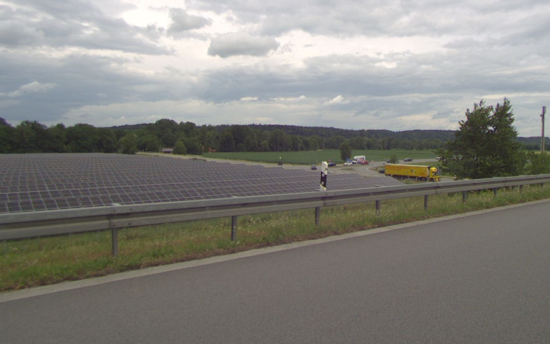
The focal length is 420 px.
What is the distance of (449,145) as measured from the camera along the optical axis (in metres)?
27.1

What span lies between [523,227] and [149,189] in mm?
62713

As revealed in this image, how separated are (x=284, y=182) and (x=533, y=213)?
2435 inches

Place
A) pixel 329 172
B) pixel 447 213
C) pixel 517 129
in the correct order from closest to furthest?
pixel 329 172 < pixel 447 213 < pixel 517 129

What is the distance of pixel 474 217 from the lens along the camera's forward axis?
943cm

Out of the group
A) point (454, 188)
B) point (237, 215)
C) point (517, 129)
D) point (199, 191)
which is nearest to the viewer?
point (237, 215)

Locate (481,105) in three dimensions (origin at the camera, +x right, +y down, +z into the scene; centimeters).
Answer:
(1403, -436, 2769)

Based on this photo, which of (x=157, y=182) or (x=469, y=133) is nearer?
(x=469, y=133)

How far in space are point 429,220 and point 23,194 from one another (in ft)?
196

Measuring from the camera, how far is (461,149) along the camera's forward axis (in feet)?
86.8

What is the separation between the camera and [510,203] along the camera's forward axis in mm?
11790

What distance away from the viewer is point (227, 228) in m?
50.9

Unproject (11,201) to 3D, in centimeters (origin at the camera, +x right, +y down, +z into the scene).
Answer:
(-2872, 301, 4876)

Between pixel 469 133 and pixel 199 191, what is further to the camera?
pixel 199 191

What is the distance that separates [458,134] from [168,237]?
3126 centimetres

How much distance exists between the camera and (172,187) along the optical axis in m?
68.2

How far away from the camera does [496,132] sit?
2564cm

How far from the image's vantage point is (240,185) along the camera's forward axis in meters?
66.1

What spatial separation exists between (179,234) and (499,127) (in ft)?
110

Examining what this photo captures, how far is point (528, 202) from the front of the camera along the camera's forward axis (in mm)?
12198

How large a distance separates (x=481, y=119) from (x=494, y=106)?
2293mm

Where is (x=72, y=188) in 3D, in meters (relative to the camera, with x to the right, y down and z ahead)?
(-27.99, 2.12, 61.34)

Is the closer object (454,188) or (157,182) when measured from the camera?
(454,188)
